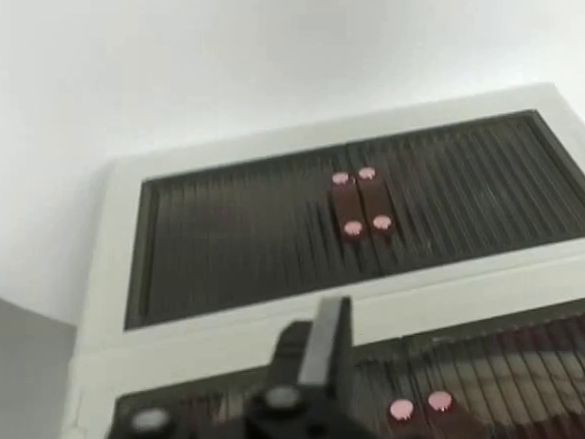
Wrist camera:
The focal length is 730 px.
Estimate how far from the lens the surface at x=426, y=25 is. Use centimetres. roughly 68.5 cm
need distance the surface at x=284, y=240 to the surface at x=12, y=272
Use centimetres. roughly 36.0 cm
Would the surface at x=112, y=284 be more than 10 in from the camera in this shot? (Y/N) Y
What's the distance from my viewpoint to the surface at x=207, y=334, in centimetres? roughly 51.5 cm
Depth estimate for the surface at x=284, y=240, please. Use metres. roughly 0.603 m
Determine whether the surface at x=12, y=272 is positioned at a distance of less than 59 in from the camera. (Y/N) Y
